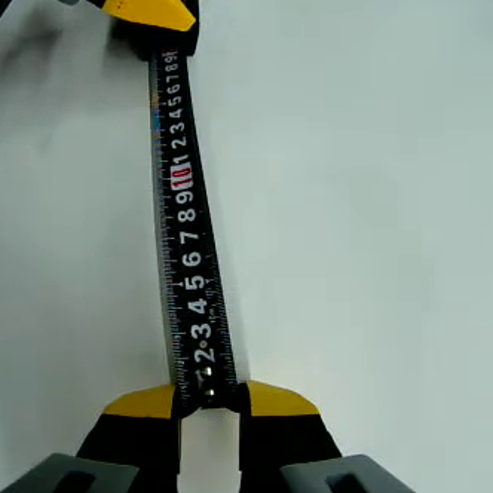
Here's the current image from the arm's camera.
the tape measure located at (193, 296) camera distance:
4.7 in.
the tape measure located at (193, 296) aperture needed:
0.9 in.
